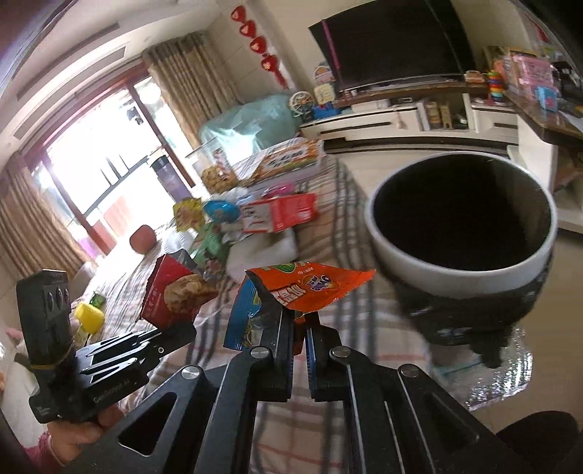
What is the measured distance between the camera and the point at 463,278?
0.113 metres

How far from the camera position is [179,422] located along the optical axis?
4.3 centimetres

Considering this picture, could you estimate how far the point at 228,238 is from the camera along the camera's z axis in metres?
0.286

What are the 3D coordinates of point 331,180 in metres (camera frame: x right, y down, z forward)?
(0.054, -0.107, 0.328)

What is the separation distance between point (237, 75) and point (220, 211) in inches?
118.06

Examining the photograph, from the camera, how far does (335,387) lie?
66 mm

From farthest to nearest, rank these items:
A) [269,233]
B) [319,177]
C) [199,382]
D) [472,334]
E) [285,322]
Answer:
[319,177], [269,233], [472,334], [285,322], [199,382]

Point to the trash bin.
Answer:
(463,270)

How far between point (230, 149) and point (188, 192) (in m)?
1.693

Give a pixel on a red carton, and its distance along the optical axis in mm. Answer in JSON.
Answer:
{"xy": [281, 215], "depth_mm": 215}

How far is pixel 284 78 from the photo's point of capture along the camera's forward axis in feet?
6.073

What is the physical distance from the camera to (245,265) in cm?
23.9

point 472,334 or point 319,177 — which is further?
point 319,177

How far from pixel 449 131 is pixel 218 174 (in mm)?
1510

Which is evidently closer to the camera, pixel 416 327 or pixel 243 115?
pixel 416 327

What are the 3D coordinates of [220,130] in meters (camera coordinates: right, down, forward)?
(-0.782, -1.248, 1.997)

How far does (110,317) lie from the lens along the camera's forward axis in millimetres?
381

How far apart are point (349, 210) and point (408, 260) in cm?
11.8

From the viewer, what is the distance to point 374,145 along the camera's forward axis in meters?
1.603
